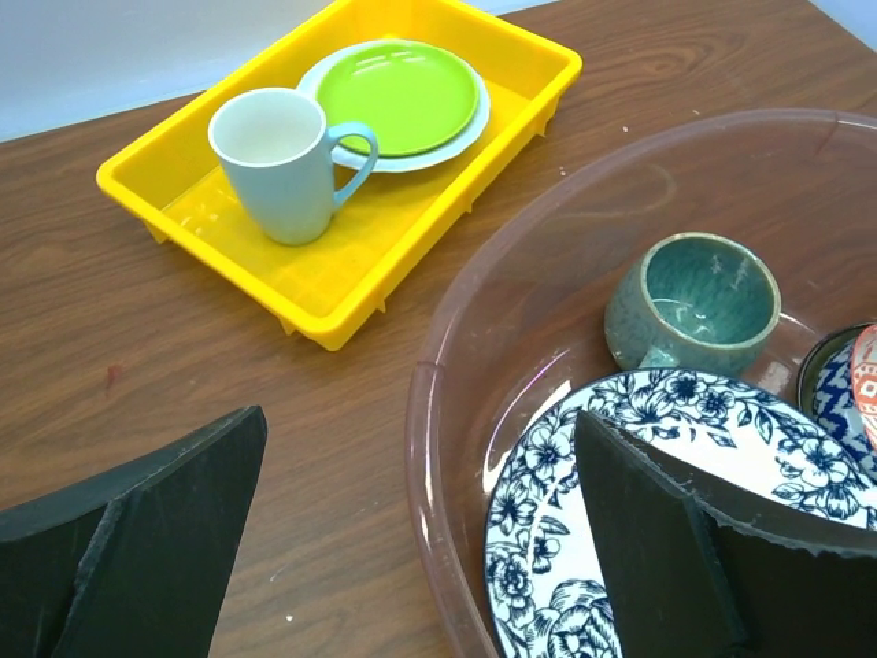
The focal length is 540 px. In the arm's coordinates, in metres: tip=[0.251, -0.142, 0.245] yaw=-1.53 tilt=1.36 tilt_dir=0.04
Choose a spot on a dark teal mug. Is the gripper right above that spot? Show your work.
Dark teal mug: at (695, 305)
Going straight down, the gripper lands at: (423, 490)
Gap right in the picture ≈ 0.207 m
Gap up in the picture ≈ 0.176 m
Picture right, in the arm's axes = (cos(yaw), sin(yaw)) = (cos(-1.53), sin(-1.53)) = (0.041, -0.999)
Picture up, in the arm's axes = (-sin(yaw), cos(yaw)) = (0.999, 0.041)
Move = gap right × picture right + gap up × picture up = 0.207 × (0.041, -0.999) + 0.176 × (0.999, 0.041) = (0.184, -0.200) m
Goal = tip + move = (0.251, -0.142) + (0.184, -0.200) = (0.435, -0.342) m
Length of the move = √(0.184² + (-0.200)²) = 0.272 m
Lined up (within 0.02 m)? 0.272 ≥ 0.02, so no
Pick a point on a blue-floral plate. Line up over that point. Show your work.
Blue-floral plate: at (729, 428)
Going straight down, the gripper lands at: (423, 490)
Gap right in the picture ≈ 0.177 m
Gap up in the picture ≈ 0.054 m
Picture right, in the arm's axes = (cos(yaw), sin(yaw)) = (cos(-1.53), sin(-1.53)) = (0.041, -0.999)
Picture up, in the arm's axes = (-sin(yaw), cos(yaw)) = (0.999, 0.041)
Move = gap right × picture right + gap up × picture up = 0.177 × (0.041, -0.999) + 0.054 × (0.999, 0.041) = (0.061, -0.175) m
Goal = tip + move = (0.251, -0.142) + (0.061, -0.175) = (0.312, -0.317) m
Length of the move = √(0.061² + (-0.175)²) = 0.185 m
Lined up before moving (within 0.02 m)? 0.185 ≥ 0.02, so no
